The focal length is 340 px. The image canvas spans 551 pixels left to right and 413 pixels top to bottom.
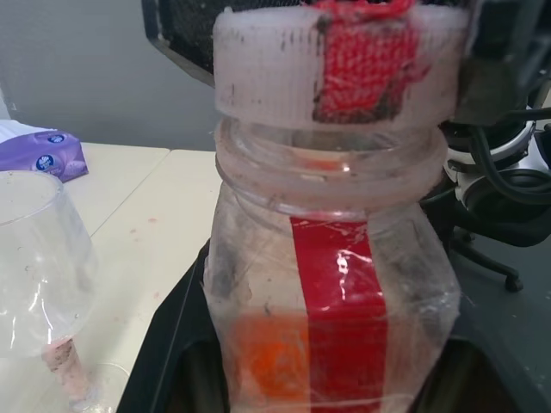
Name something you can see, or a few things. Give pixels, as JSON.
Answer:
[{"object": "wine glass", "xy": [42, 258]}]

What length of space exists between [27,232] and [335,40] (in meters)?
0.163

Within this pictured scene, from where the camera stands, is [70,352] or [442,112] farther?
[70,352]

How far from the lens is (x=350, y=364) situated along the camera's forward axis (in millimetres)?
60

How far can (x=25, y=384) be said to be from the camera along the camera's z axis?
0.263 m

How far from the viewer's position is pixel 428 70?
0.211 ft

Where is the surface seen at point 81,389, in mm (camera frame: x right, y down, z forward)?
(-140, 129, 242)

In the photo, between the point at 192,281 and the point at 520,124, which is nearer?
the point at 192,281

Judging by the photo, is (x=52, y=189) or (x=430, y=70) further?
(x=52, y=189)

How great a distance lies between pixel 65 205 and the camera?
17.4cm

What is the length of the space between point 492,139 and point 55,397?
377 millimetres

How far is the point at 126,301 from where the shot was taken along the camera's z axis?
334 millimetres

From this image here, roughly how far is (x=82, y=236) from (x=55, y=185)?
36 mm

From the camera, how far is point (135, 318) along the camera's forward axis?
31.7 cm

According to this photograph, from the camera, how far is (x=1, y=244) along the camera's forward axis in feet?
0.484

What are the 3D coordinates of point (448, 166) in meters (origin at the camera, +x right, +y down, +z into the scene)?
(0.139, -0.035, 0.278)

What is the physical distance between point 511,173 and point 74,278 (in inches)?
12.06

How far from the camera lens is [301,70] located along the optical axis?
0.205 feet
